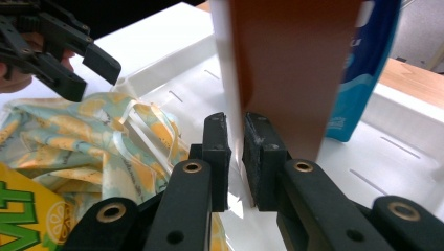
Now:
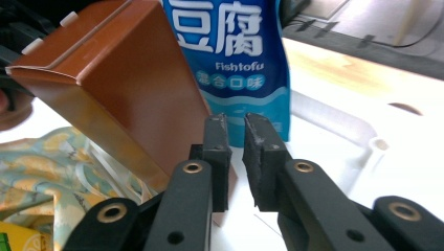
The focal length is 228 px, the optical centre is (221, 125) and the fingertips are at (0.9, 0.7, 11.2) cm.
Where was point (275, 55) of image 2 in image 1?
[375, 34]
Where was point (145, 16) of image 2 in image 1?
out of view
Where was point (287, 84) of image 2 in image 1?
[376, 71]
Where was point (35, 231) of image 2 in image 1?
[60, 197]
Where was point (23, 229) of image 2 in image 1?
[49, 192]
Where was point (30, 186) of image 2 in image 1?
[70, 144]
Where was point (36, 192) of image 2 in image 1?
[71, 154]
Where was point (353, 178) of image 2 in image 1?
[430, 192]
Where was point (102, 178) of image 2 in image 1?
[142, 150]
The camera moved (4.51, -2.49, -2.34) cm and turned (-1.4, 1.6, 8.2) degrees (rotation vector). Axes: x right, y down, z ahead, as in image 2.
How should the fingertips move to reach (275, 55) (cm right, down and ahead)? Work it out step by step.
Match in image 1: (375, 34)
Lens distortion: small
Without the rotation = (375, 34) rotated by (1.4, -1.6, -8.2) degrees = (353, 9)
Disparity in x = 353 - 275 = 78 px
Pixels from centre = 353 - 221 = 132 px
Depth = (focal length * move right - pixels from centre * move ahead) / disparity = (228 * 4.51 - 132 * (-2.34)) / 78 = (1028.28 - (-308.88)) / 78 = 1337.16 / 78 = 17.1 cm
Right of the camera = (x - centre x) * depth / focal length = (275 - 221) * 17.1 / 228 = 4.1 cm
Down from the camera = (y - centre y) * depth / focal length = (55 - 125) * 17.1 / 228 = -5.2 cm
From the fingertips = (right, down, depth) - fingertips = (4.1, -5.2, 17.1) - (0.9, 0.7, 11.2) = (3.2, -5.9, 5.9) cm
If I closed now, would that point be between the fingertips? no
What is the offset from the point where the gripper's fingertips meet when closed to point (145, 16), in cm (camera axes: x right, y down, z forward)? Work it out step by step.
Match in image 1: out of view, so can't triangulate
Estimated depth: about 9.8 cm
Right of the camera = (x - centre x) * depth / focal length = (145 - 221) * 9.8 / 228 = -3.3 cm
Down from the camera = (y - centre y) * depth / focal length = (16 - 125) * 9.8 / 228 = -4.7 cm
From the fingertips = (right, down, depth) - fingertips = (-3.3, -4.7, 9.8) - (0.9, 0.7, 11.2) = (-4.2, -5.4, -1.4) cm
If I closed now, would that point be between the fingertips? no
